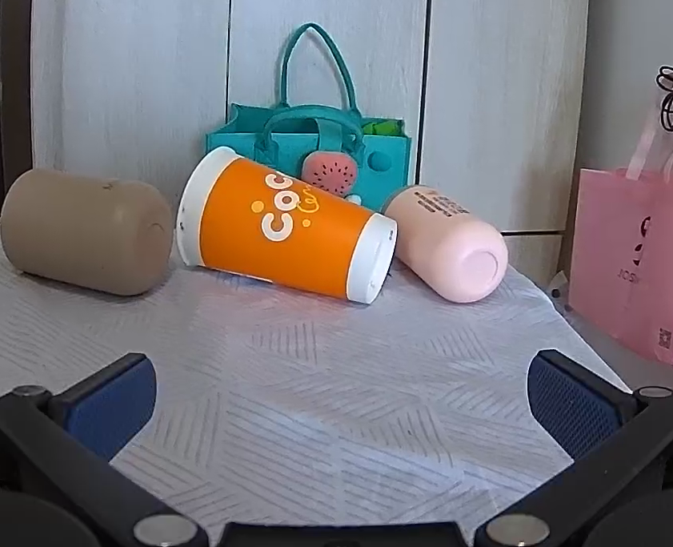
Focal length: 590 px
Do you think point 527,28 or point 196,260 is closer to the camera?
point 196,260
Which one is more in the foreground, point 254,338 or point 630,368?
point 254,338
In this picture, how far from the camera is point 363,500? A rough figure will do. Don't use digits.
two hundred twenty millimetres
